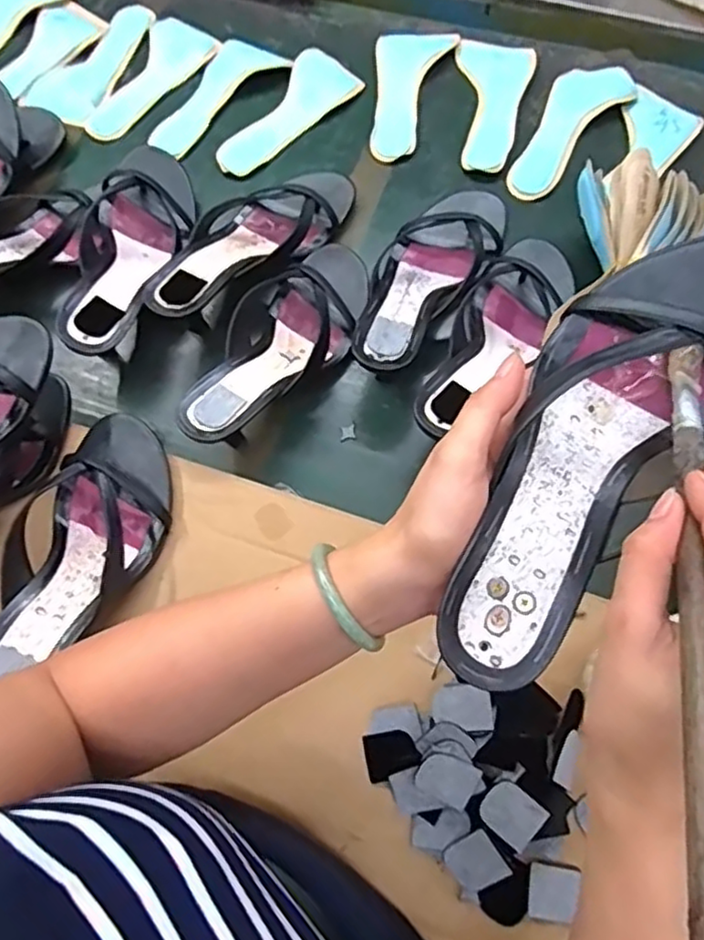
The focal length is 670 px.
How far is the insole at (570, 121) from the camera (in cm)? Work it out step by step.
Edges: (621, 67), (509, 192)
Real span ≈ 17.1 cm
Apparent span = √((621 - 509)² + (192 - 67)²) = 168 px
Depth = focal length · real span / apparent span = 670 · 17.1 / 168 = 68.2 cm
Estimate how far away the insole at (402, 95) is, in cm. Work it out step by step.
Edges: (434, 34), (380, 162)
Real span ≈ 14.9 cm
Apparent span = √((434 - 380)² + (162 - 34)²) = 139 px
Depth = focal length · real span / apparent span = 670 · 14.9 / 139 = 71.8 cm
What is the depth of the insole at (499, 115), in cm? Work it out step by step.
Edges: (497, 45), (480, 173)
Real span ≈ 13.5 cm
Apparent span = √((497 - 480)² + (173 - 45)²) = 129 px
Depth = focal length · real span / apparent span = 670 · 13.5 / 129 = 70.1 cm
